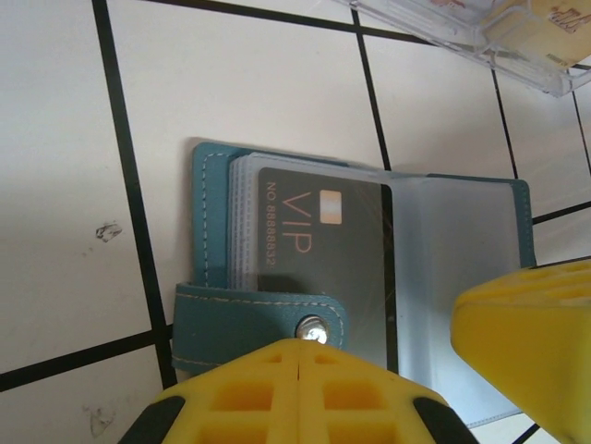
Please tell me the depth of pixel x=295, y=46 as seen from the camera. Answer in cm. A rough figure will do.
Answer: 14 centimetres, roughly.
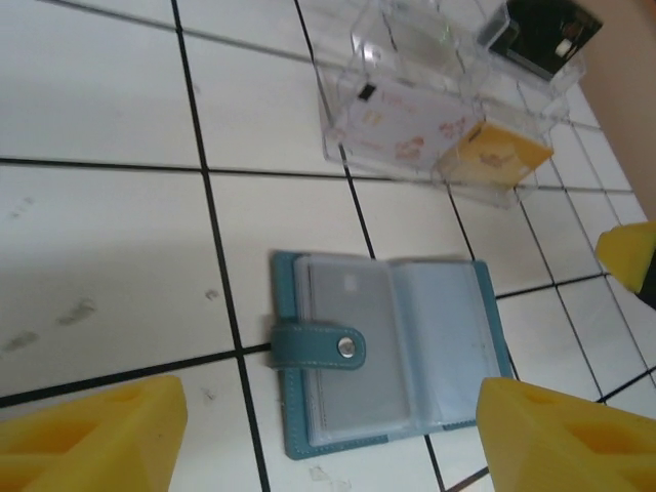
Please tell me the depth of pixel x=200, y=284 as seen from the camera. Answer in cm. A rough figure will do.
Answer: 20 centimetres, roughly.
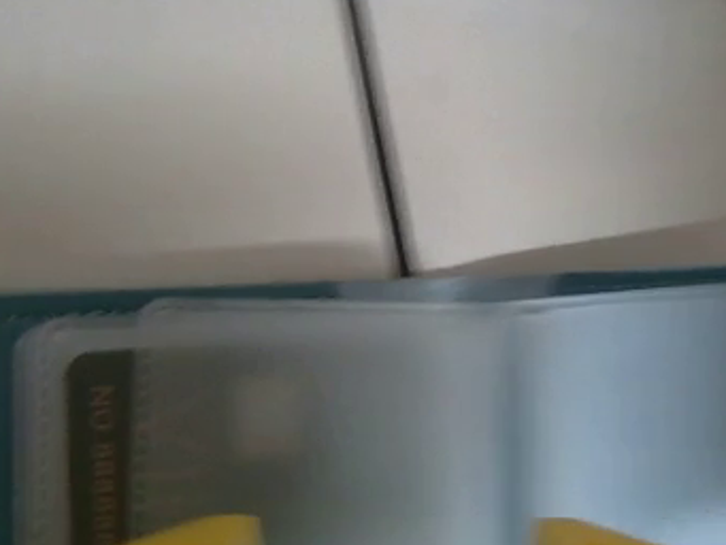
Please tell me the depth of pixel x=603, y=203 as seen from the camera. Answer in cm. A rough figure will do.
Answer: 16 centimetres, roughly.
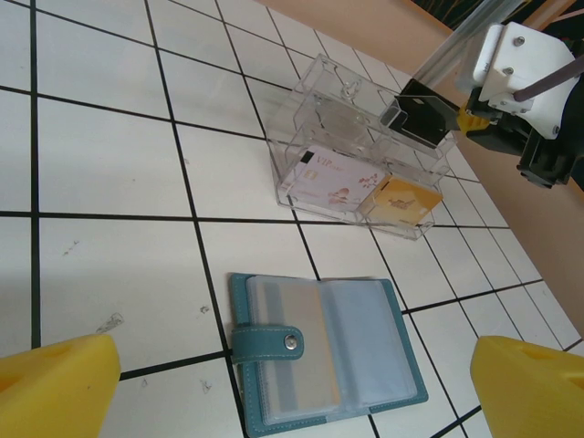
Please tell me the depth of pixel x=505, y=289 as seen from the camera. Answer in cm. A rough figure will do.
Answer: 50 centimetres, roughly.
